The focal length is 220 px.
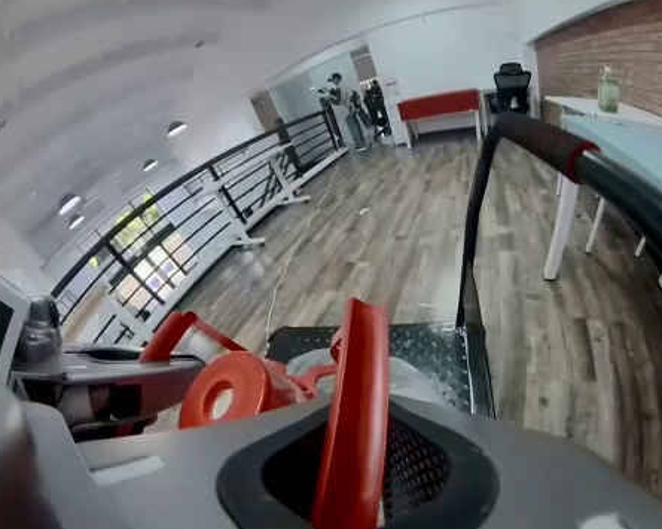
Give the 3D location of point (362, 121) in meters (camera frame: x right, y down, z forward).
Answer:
(0.557, -2.932, 4.160)

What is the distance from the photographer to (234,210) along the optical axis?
2724 millimetres

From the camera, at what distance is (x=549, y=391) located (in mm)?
477

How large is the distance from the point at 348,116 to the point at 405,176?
260.8 centimetres

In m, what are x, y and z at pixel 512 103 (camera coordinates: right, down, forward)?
(2.336, -2.283, 2.098)

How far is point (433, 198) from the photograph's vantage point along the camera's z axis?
5.812 ft

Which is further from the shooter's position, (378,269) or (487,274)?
(378,269)

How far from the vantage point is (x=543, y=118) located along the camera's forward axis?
2045mm

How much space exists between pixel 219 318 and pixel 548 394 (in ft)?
6.473

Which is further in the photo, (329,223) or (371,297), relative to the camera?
(329,223)

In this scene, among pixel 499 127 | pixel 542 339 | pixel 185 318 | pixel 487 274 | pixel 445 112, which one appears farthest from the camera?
pixel 445 112

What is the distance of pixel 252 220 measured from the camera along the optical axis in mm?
2903

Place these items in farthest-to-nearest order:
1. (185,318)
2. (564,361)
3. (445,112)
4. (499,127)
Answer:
(445,112) > (564,361) > (499,127) > (185,318)

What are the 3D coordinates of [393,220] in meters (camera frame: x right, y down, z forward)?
(0.491, -0.357, 1.727)

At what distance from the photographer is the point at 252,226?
9.512ft

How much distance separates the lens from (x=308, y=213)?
2537 millimetres

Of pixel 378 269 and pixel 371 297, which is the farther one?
pixel 378 269

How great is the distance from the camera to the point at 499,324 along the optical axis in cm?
76.0

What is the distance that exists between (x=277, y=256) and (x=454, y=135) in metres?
3.473

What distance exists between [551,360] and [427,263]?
31.38 inches

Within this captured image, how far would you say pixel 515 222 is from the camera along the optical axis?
1164 mm

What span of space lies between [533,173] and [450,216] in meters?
1.120

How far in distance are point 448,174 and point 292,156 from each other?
112.42 inches
